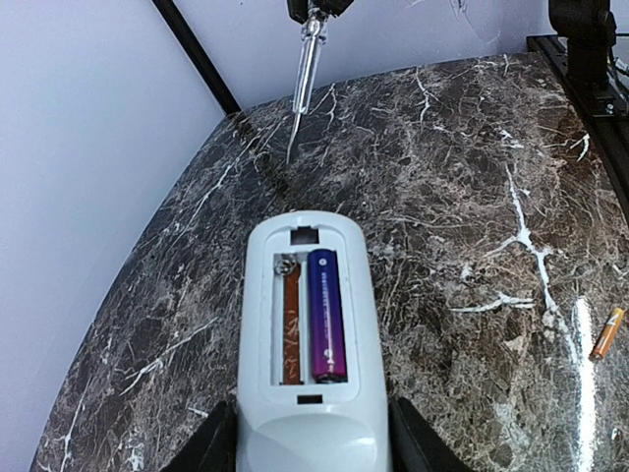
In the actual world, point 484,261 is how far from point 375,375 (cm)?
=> 22.7
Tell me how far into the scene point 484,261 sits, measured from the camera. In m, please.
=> 0.270
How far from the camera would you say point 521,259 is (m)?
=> 0.253
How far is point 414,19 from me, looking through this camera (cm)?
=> 54.7
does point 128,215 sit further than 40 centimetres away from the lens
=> Yep
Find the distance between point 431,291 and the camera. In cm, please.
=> 27.6
